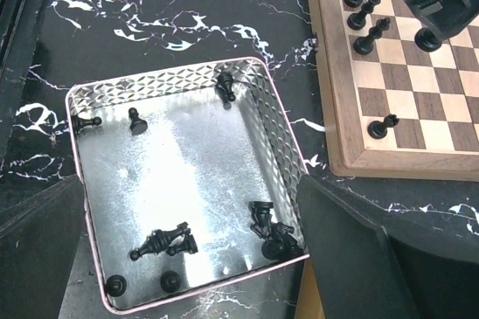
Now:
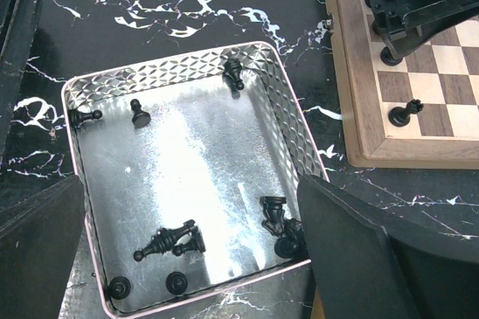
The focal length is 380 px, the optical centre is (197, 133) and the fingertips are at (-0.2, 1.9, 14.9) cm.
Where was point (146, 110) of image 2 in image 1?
[143, 118]
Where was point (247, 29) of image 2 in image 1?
[239, 45]
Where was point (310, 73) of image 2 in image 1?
[296, 88]
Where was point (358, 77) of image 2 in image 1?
[341, 92]
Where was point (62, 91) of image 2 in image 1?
[66, 98]
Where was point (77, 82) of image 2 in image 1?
[80, 90]
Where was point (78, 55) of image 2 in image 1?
[78, 64]
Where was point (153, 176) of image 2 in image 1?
[148, 181]
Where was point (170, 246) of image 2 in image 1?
[165, 247]
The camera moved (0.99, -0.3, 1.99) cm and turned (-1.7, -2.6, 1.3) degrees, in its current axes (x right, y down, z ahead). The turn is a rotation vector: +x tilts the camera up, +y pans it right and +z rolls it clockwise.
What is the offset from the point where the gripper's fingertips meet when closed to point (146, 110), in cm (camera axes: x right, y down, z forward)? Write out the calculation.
Match in image 1: (143, 118)
Lens distortion: small
With the camera's turn undone = (143, 118) rotated by (1.7, 2.6, -1.3) degrees = (160, 108)
Shift in x = 160 − 146 = 14 px
Pixels from centre = 160 − 197 = -37 px
Depth = (focal length × move right − pixels from centre × move ahead) / shift = (380 × 0.99 − (-37) × 1.99) / 14 = (376.2 − (-73.63)) / 14 = 449.83 / 14 = 32.1 cm
Right of the camera = (x − centre x) × depth / focal length = (146 − 197) × 32.1 / 380 = -4.3 cm
Down from the camera = (y − centre y) × depth / focal length = (110 − 133) × 32.1 / 380 = -1.9 cm
Offset = (right, down, depth) − fingertips = (-4.3, -1.9, 32.1) − (-0.2, 1.9, 14.9) = (-4.1, -3.8, 17.2) cm
Between the fingers? no
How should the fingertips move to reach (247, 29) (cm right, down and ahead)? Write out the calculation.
Match in image 1: (239, 45)
Lens distortion: small
With the camera's turn undone = (239, 45) rotated by (1.7, 2.6, -1.3) degrees = (255, 31)
Shift in x = 255 − 247 = 8 px, too small to triangulate
Depth by eye ≈ 37.0 cm
Right of the camera = (x − centre x) × depth / focal length = (247 − 197) × 37.0 / 380 = 4.9 cm
Down from the camera = (y − centre y) × depth / focal length = (29 − 133) × 37.0 / 380 = -10.1 cm
Offset = (right, down, depth) − fingertips = (4.9, -10.1, 37.0) − (-0.2, 1.9, 14.9) = (5.1, -12.0, 22.1) cm
Between the fingers? no
